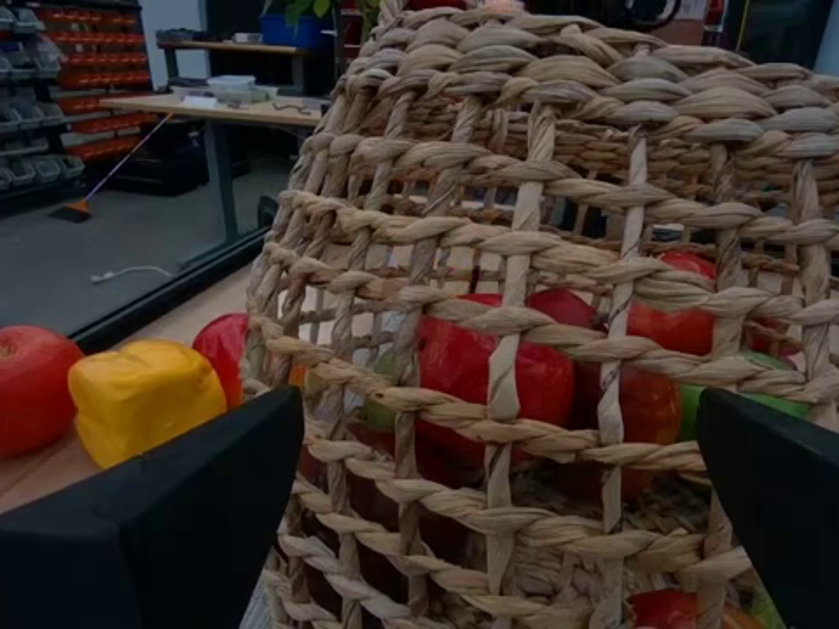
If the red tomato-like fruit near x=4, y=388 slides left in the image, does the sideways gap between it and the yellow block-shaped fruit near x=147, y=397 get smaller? no
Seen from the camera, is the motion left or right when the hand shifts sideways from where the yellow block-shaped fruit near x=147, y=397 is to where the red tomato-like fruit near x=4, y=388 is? left
